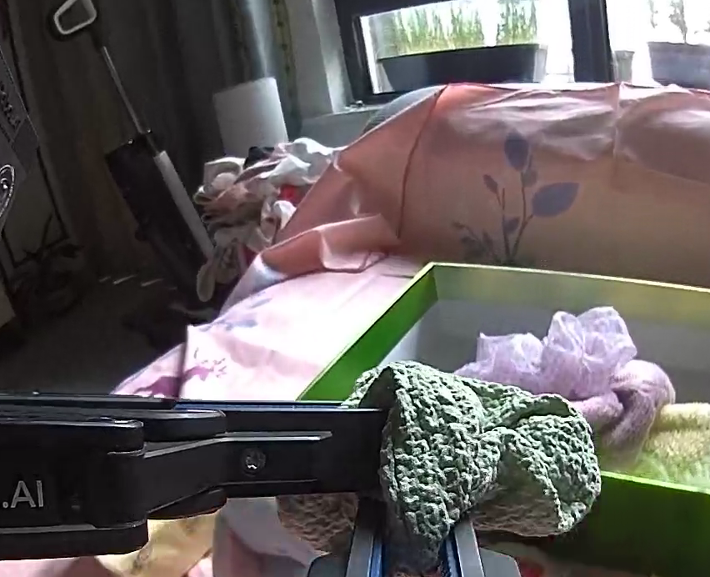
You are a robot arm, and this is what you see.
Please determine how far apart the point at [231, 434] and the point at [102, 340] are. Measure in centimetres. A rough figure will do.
182
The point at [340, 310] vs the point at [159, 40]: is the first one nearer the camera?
Yes
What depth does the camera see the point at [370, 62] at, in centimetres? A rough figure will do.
139
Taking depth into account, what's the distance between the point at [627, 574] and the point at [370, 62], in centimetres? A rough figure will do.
143
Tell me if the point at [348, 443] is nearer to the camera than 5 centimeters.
No
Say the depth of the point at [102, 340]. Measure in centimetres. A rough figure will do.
168
